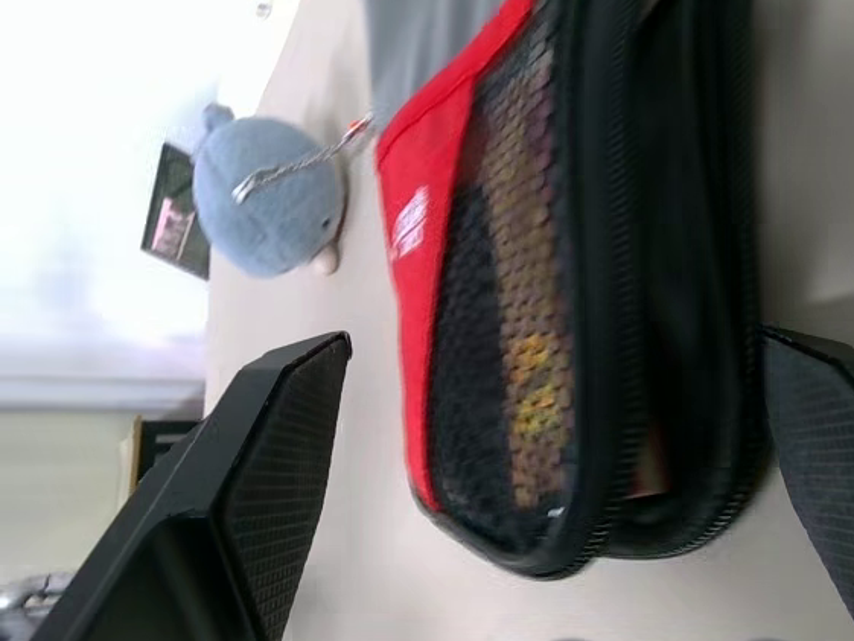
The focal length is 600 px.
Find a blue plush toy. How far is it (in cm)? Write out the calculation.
Pixel: (268, 191)
Edges: (267, 275), (283, 122)
Size in the image = √((283 - 267)² + (275 - 122)²) = 154 px
True size ≈ 8.2 cm
Depth = focal length × true size / size in the image = 600 × 8.2 / 154 = 31.9 cm
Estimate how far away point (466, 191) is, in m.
0.147
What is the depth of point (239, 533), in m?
0.062
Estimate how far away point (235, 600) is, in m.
0.063
